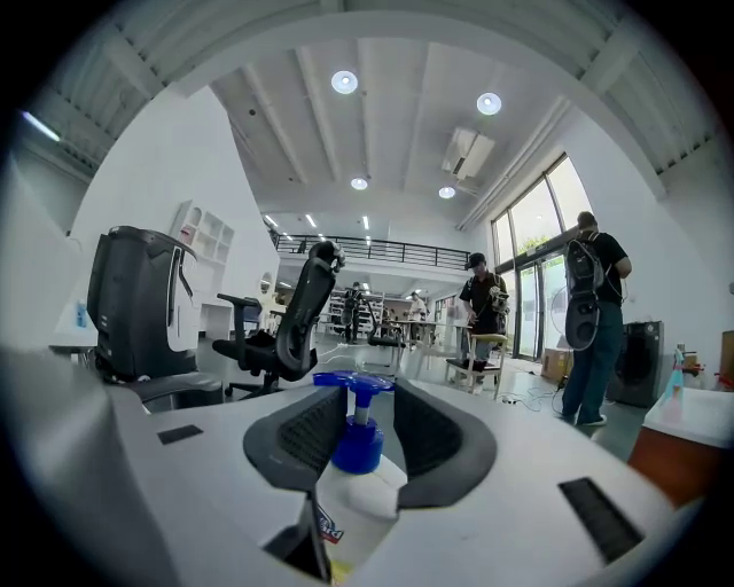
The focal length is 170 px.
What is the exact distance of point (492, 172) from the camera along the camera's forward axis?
3.98 meters

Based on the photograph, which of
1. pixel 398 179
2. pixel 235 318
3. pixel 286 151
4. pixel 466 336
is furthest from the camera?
pixel 398 179

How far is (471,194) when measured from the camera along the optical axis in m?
4.88

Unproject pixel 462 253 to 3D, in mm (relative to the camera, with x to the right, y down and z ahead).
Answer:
(3531, -1609, 6111)

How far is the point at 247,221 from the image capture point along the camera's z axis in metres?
2.86

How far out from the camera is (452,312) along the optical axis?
6093 millimetres

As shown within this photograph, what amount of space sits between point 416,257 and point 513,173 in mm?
4062

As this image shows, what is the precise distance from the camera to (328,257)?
1062mm

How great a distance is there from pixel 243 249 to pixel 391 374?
3439 mm

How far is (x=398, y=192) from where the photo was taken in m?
6.30

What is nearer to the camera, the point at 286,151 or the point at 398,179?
the point at 286,151

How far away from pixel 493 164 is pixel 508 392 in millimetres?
5954

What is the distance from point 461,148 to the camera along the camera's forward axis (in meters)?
3.33

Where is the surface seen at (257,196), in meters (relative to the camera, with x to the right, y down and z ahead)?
(-4.889, -4.292, 6.116)

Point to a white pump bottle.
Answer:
[366, 498]

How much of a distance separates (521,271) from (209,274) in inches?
271.56

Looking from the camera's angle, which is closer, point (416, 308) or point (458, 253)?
point (416, 308)

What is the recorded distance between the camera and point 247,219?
2.85 m
